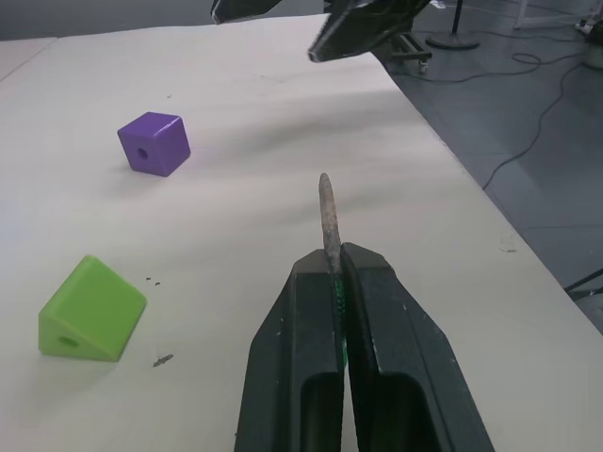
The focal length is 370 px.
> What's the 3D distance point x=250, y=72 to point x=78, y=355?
30.0 cm.
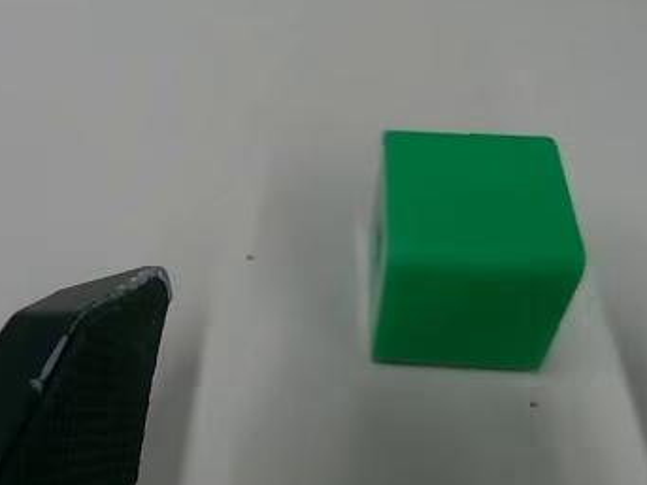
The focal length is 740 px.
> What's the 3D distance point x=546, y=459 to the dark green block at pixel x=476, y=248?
3.3 cm.
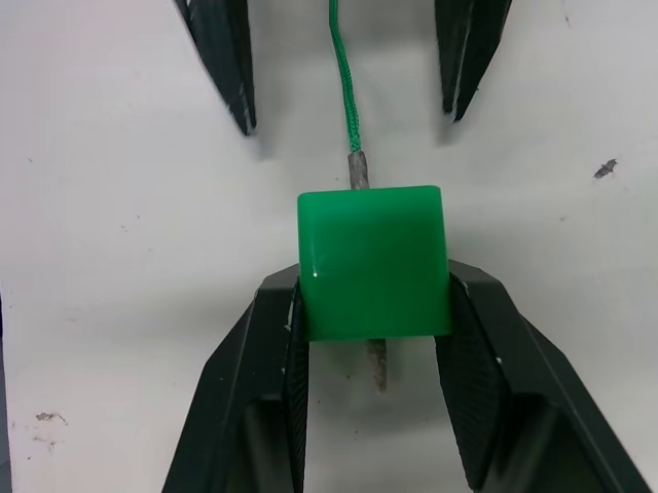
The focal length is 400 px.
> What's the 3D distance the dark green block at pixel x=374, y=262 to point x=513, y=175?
5.4 cm.
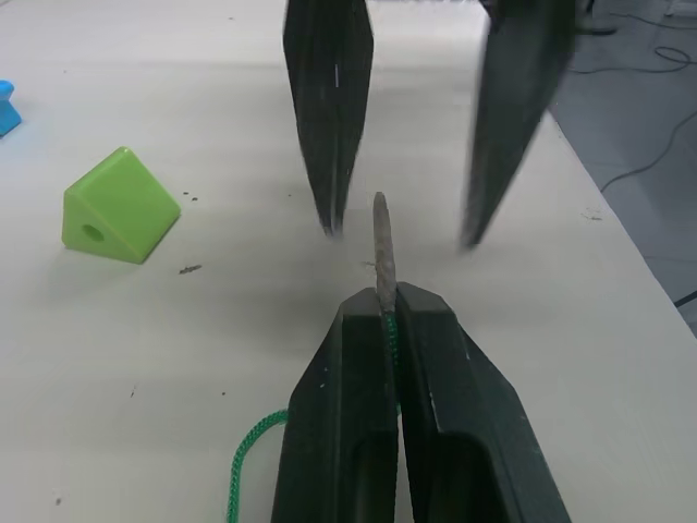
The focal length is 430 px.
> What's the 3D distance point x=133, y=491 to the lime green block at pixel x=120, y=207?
8.9 cm.
